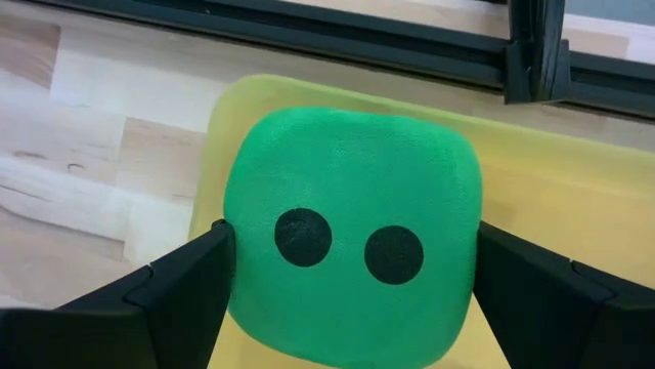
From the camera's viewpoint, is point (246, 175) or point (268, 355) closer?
point (246, 175)

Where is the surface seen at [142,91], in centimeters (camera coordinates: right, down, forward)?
(-10.7, -5.4, 19.4)

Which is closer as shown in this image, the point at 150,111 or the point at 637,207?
the point at 637,207

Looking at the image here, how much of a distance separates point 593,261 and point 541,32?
0.364 feet

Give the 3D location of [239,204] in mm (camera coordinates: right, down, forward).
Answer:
(-26, 6, 101)

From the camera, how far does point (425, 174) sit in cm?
9.4

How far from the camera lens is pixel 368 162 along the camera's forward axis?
0.097 m

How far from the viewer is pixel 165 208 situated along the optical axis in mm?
195

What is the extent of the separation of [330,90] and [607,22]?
0.449ft

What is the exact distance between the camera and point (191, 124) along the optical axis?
190mm

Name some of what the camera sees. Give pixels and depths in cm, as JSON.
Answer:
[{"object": "bright green die", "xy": [352, 236], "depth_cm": 9.7}]

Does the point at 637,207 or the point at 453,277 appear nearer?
the point at 453,277

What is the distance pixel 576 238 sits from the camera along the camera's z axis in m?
0.160

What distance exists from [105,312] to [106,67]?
0.194m

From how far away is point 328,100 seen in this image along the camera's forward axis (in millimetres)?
175

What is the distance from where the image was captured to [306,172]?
0.099 metres

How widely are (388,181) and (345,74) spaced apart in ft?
0.321

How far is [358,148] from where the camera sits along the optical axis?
0.097m
